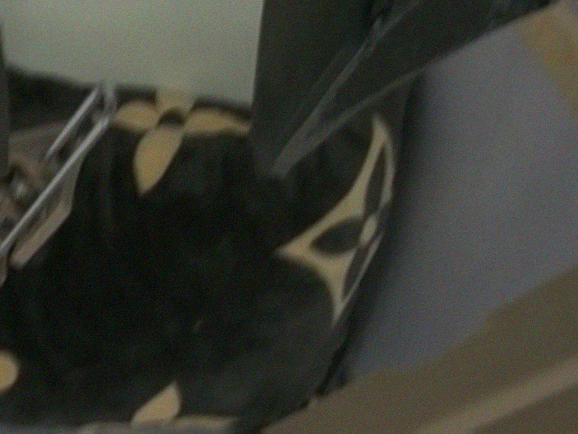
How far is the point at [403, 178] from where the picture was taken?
about 74.0 cm
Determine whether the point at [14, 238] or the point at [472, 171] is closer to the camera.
the point at [14, 238]
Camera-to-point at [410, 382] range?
about 24.5 cm
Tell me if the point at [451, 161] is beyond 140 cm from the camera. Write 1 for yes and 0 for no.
0
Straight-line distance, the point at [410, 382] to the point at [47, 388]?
about 44.2 cm
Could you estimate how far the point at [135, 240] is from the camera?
about 59.4 cm
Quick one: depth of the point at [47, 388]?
about 61.6 cm
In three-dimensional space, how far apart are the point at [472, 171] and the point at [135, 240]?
about 25.5 cm
